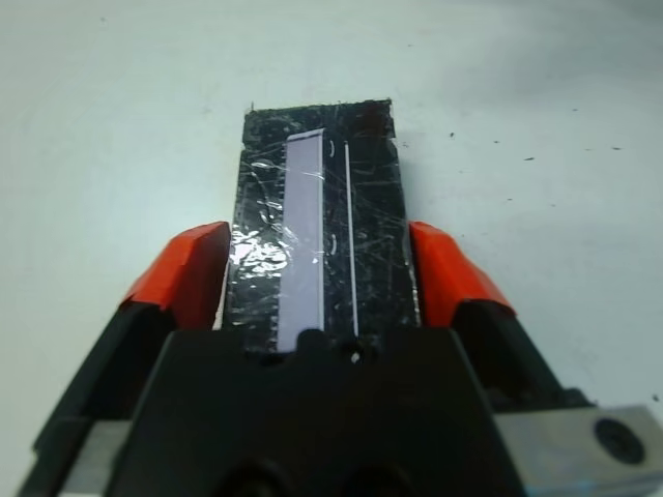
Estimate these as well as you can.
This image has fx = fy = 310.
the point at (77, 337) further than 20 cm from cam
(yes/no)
No.
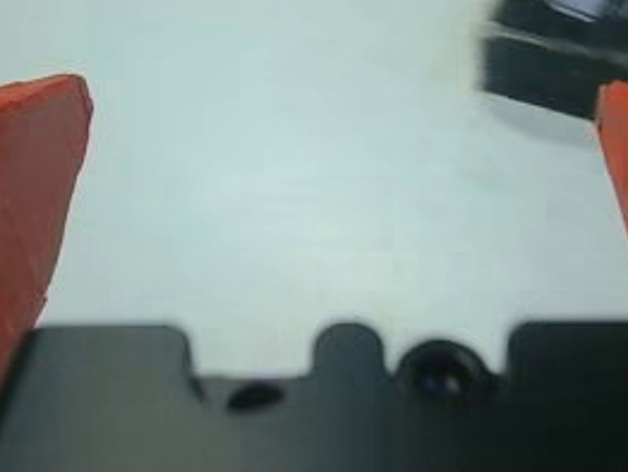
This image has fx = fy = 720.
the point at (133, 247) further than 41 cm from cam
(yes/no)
No.
